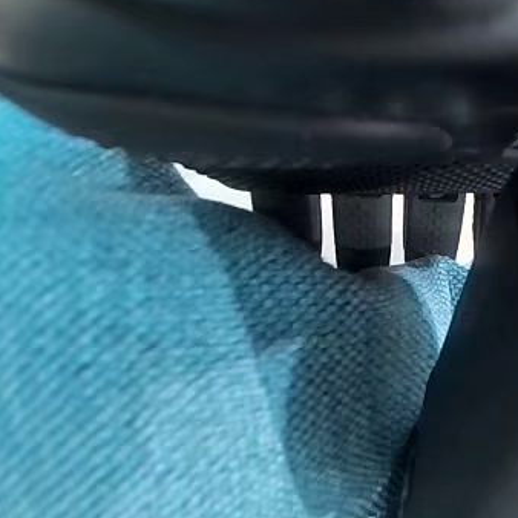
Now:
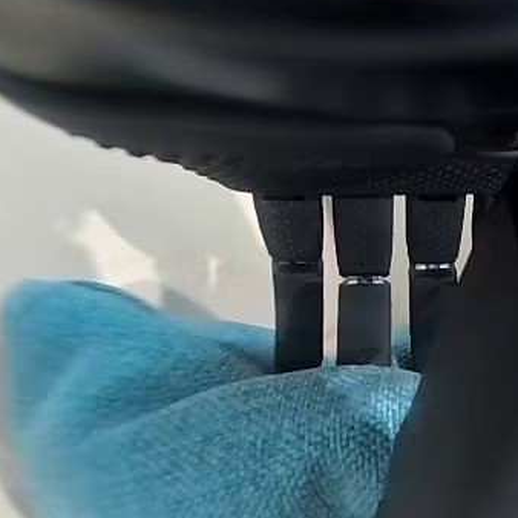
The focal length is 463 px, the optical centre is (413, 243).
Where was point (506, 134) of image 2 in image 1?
on the gripper
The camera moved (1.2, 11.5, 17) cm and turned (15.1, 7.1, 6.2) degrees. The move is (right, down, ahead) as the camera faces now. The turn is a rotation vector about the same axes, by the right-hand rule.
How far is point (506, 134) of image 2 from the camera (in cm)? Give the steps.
Same point in image 1: it moves with the camera, so can't triangulate
Depth ≈ 6.5 cm
